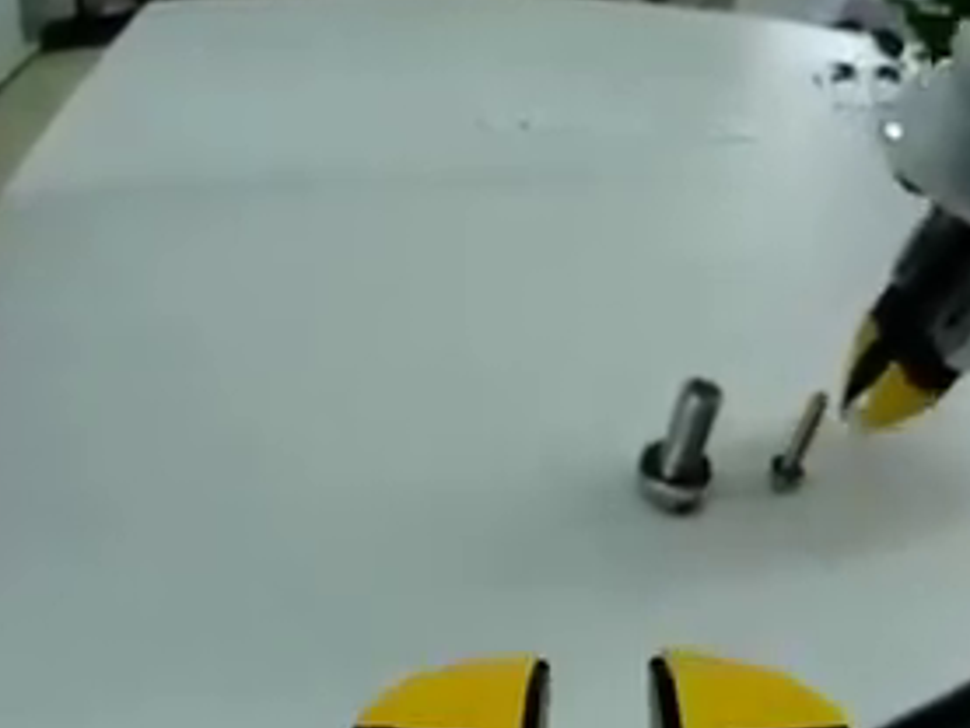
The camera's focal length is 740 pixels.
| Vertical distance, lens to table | 27.9cm |
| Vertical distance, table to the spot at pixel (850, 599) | 0.0cm |
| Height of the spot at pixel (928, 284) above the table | 11.3cm |
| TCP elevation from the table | 16.4cm |
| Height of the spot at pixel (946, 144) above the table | 19.8cm |
